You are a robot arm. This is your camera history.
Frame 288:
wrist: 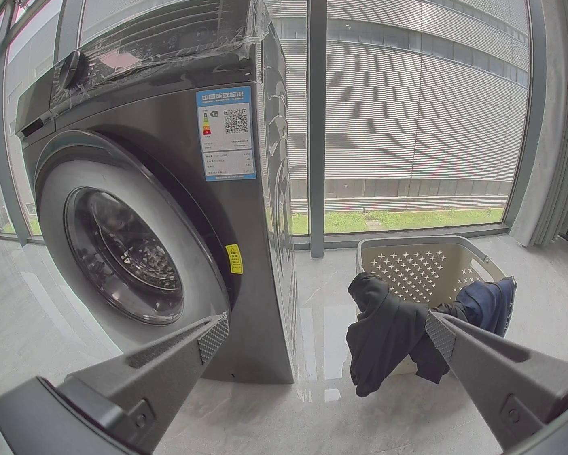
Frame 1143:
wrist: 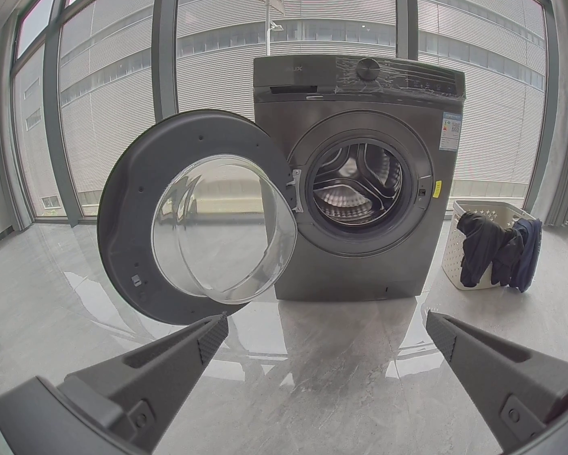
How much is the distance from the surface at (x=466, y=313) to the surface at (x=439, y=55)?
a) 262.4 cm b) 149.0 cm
b
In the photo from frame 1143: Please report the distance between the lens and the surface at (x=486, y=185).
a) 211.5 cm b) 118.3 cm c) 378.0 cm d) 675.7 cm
b
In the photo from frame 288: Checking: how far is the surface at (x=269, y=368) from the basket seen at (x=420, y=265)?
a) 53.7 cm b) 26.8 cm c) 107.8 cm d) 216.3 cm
a
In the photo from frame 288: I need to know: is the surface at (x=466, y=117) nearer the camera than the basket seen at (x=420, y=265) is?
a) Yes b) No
b
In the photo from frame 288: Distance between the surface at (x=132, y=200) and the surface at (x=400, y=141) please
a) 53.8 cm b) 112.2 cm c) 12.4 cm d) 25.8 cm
b
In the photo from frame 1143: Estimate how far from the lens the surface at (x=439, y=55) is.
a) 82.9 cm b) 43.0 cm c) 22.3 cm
a
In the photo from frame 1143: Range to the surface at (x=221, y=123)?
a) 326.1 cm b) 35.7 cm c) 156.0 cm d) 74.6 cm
b
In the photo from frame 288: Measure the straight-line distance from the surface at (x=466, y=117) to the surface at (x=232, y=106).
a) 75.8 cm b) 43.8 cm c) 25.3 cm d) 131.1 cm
d
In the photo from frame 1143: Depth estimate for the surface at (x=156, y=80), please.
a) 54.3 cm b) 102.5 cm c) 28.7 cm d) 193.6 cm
b
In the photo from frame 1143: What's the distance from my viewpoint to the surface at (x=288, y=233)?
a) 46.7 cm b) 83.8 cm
a
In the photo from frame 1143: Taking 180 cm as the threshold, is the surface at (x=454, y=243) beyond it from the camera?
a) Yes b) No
b
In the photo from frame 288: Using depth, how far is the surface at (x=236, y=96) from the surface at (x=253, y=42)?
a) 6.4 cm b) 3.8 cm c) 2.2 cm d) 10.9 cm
a
